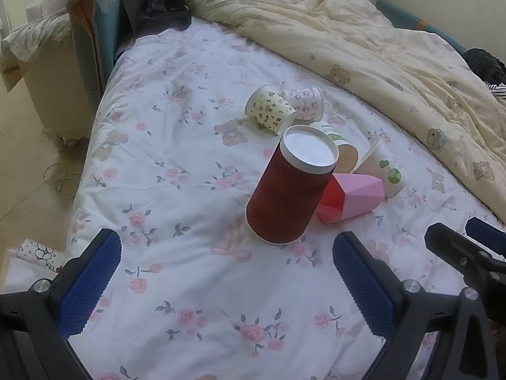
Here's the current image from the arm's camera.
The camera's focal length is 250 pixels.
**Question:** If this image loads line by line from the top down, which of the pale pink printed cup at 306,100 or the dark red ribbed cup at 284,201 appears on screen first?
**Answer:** The pale pink printed cup

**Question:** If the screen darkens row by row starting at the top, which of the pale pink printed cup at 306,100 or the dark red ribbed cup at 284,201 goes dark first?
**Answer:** The pale pink printed cup

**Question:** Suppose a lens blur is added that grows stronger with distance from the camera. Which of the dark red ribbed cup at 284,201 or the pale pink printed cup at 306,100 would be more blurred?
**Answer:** The pale pink printed cup

